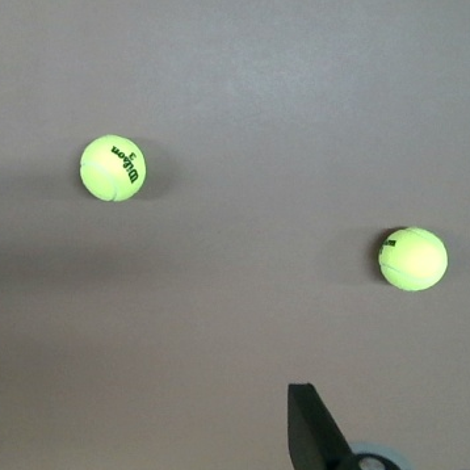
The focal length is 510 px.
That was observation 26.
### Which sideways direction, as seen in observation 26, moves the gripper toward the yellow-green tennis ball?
Left

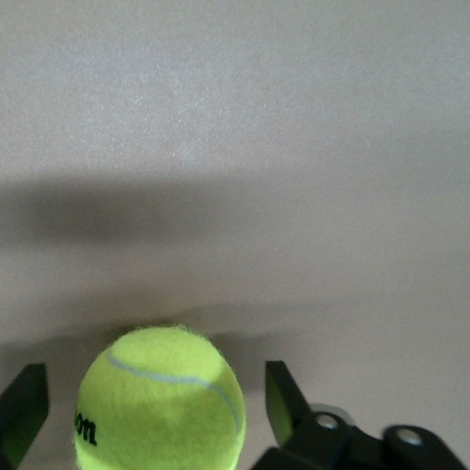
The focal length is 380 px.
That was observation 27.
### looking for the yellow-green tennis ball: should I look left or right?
Left

